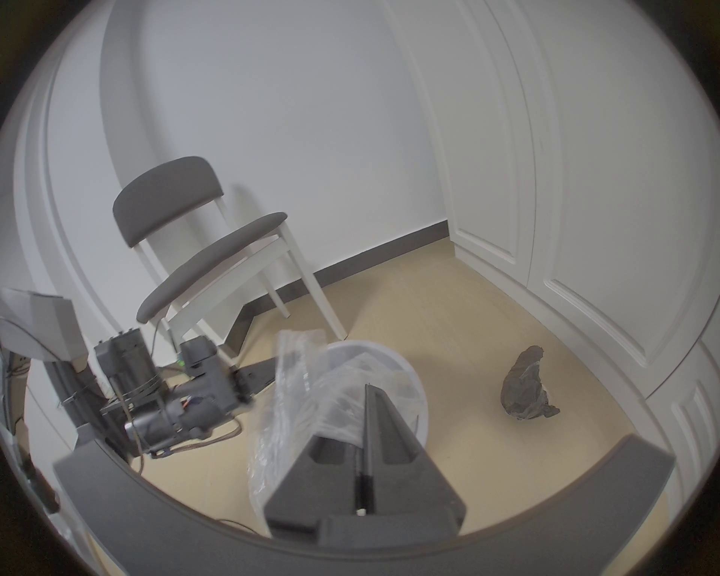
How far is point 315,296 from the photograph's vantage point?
549 millimetres

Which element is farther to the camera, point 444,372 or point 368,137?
point 368,137

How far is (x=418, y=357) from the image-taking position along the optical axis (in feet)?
1.62

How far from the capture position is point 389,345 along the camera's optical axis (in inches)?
21.95

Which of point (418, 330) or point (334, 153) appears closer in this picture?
point (418, 330)

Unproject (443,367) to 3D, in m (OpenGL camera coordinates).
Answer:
(0.209, -0.196, -0.442)

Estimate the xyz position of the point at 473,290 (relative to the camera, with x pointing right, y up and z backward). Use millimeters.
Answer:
(392, -4, -608)

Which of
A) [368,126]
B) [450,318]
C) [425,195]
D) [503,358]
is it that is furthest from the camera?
[425,195]

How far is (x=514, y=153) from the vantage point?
0.28 metres

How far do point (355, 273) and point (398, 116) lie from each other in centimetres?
75.8

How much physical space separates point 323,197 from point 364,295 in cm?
45.8

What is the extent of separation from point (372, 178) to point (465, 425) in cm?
89.6

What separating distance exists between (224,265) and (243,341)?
64.6 centimetres

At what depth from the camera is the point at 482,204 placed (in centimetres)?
47.0

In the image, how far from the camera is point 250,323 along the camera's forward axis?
94.8 centimetres

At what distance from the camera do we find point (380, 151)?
0.71 meters

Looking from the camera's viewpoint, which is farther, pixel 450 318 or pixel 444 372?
pixel 450 318

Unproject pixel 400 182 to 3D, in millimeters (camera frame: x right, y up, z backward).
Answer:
(181, 475, -792)

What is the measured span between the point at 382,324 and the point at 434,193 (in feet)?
2.21

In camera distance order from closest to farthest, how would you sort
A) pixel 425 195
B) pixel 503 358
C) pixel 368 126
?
pixel 503 358, pixel 368 126, pixel 425 195

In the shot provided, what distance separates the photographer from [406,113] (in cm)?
62.8

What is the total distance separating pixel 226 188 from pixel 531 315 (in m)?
1.20

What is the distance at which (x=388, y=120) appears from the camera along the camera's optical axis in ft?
2.10
